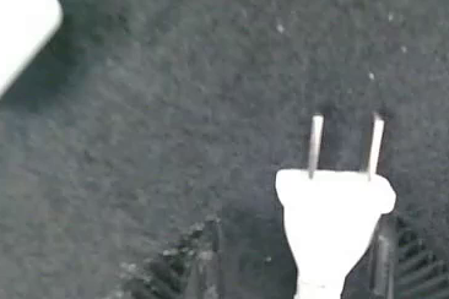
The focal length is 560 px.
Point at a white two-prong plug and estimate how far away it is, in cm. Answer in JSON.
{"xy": [334, 208], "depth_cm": 11.4}
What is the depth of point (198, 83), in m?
0.112
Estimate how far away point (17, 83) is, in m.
0.109
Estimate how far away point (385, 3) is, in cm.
10.9
